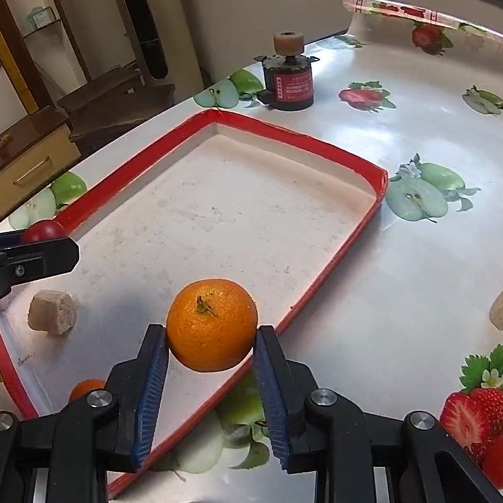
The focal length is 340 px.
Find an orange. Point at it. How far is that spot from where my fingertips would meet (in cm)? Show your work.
Where the fingertips would meet: pixel (211, 340), depth ≈ 12.9 cm
Orange: pixel (213, 314), depth ≈ 11.2 cm
Forward = object depth - fingertip depth = 11.2 - 12.9 = -1.7 cm
Right of the fingertips ≈ 0.1 cm
Down from the fingertips ≈ -1.4 cm
Total distance = √(forward² + right² + down²) = √((-1.7)² + 0.1² + (-1.4)²) = 2.2 cm
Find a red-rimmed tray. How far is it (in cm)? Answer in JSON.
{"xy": [204, 203], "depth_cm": 28.7}
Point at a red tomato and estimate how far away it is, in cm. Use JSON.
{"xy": [42, 230], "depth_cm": 17.1}
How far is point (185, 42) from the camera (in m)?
1.755
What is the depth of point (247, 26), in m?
1.549
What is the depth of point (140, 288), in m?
0.245
